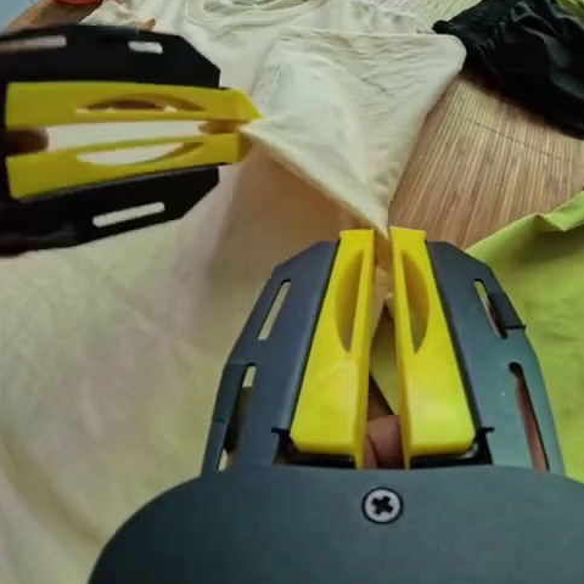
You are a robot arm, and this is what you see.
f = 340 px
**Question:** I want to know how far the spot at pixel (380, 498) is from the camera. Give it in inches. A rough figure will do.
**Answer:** 2 inches

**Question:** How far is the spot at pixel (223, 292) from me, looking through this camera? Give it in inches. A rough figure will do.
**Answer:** 8 inches

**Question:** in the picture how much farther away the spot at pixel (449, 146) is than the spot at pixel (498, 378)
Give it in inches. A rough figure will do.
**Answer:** 6 inches

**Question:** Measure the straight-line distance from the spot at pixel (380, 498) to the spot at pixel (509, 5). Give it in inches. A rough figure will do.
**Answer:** 17 inches

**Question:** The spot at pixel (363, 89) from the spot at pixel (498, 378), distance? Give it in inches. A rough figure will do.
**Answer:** 10 inches

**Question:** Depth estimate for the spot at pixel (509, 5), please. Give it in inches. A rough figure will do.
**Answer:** 9 inches

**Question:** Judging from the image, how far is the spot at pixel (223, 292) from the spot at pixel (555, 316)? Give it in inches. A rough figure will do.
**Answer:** 8 inches

